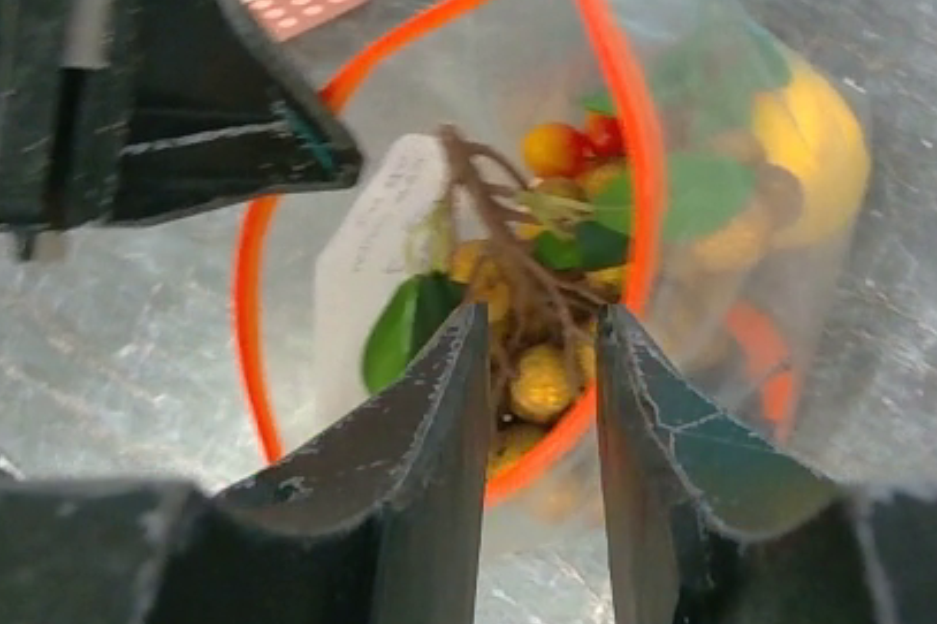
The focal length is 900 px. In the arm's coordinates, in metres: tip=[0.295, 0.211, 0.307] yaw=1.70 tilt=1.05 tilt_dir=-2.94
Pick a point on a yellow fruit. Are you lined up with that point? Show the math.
Yellow fruit: at (539, 397)
Where the gripper would land, going straight down: (627, 342)
Gap right in the picture ≈ -0.020 m
Gap up in the picture ≈ -0.019 m
Picture right, in the arm's axes = (cos(yaw), sin(yaw)) = (cos(1.70), sin(1.70)) = (-0.129, 0.992)
Picture up, in the arm's axes = (-sin(yaw), cos(yaw)) = (-0.992, -0.129)
Move = gap right × picture right + gap up × picture up = -0.020 × (-0.129, 0.992) + (-0.019) × (-0.992, -0.129) = (0.021, -0.017) m
Target = tip + move = (0.295, 0.211) + (0.021, -0.017) = (0.316, 0.194) m
Length of the move = √(0.021² + (-0.017)²) = 0.027 m
Lined up (within 0.02 m)? 0.027 ≥ 0.02, so no
